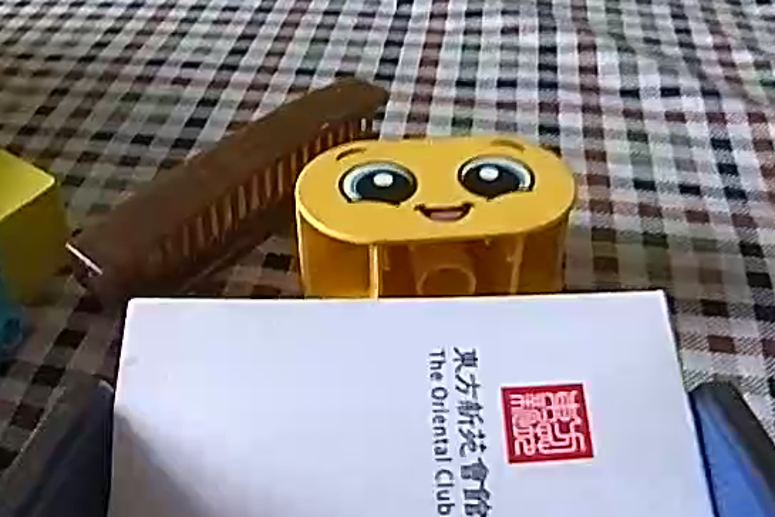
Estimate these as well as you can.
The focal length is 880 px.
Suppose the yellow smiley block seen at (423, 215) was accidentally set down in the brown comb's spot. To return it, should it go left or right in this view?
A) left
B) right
B
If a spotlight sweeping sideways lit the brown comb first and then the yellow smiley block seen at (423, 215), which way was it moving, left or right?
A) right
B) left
A
